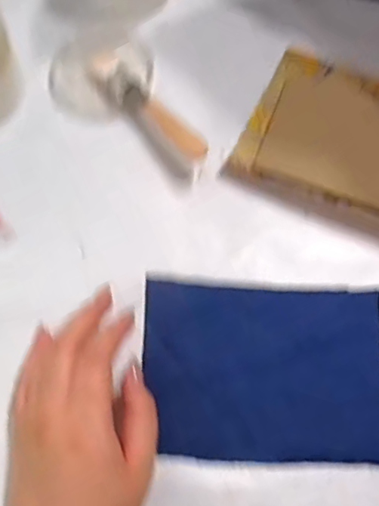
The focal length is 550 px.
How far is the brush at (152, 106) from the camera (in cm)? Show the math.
Edges: (90, 59), (201, 162)
Real size across the line of sight ~ 12.4 cm
Size in the image = sqrt((201 - 90)**2 + (162 - 59)**2) = 151 px
Depth = focal length * real size / size in the image = 550 * 12.4 / 151 = 45.2 cm
